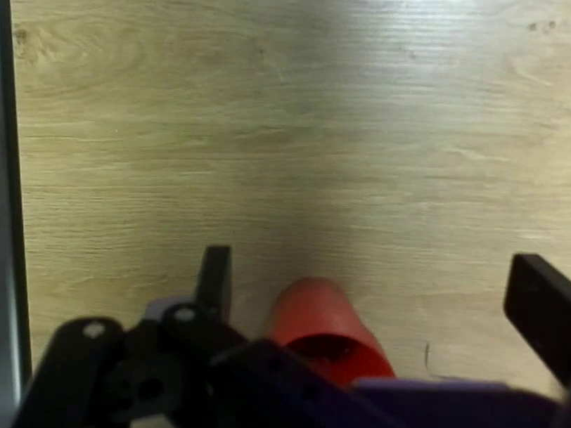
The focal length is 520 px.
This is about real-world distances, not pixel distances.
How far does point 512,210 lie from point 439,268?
0.06m

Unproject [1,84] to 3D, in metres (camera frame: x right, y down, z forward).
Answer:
(-0.194, -0.088, 0.345)

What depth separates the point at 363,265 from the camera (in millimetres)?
361

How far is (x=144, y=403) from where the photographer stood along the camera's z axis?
0.11 metres

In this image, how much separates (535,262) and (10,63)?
341 mm

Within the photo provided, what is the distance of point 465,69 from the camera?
0.34 meters

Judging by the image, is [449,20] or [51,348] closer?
[51,348]

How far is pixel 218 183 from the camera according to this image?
0.35 m

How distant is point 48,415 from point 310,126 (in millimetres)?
283

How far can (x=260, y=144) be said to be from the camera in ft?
1.14

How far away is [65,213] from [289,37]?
7.66 inches

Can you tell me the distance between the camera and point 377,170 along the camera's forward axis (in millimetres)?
350

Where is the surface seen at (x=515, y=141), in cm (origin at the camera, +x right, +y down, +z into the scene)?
(15.0, -4.7, 34.6)

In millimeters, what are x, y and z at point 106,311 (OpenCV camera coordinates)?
(-130, 71, 368)

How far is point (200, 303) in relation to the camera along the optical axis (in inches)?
4.84

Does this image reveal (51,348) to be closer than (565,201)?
Yes

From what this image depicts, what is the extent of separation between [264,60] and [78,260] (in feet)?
0.62

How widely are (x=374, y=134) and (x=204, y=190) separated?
0.12 metres

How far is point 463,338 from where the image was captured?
37.1 centimetres

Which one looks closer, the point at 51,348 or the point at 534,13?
the point at 51,348

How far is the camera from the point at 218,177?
350 millimetres
